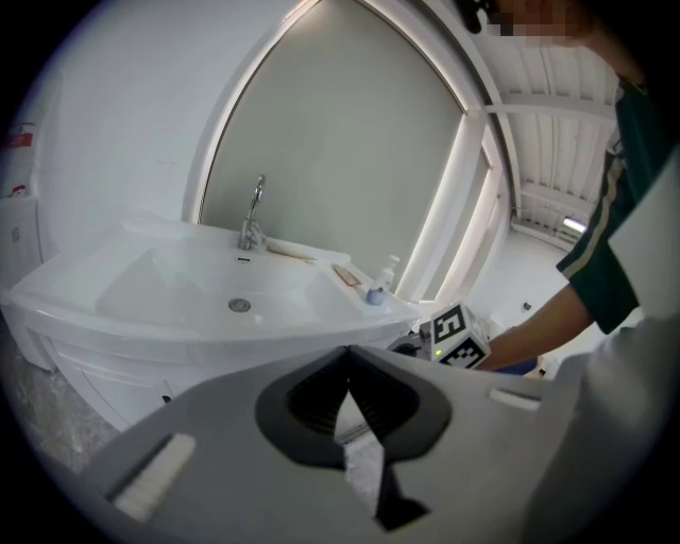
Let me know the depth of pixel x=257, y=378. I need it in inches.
2.5
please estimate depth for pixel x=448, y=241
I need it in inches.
52.9
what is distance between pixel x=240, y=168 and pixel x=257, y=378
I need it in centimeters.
80.2
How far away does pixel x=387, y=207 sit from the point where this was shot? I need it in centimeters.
103.3
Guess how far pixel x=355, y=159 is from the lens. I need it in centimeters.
77.9
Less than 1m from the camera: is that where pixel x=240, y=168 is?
yes
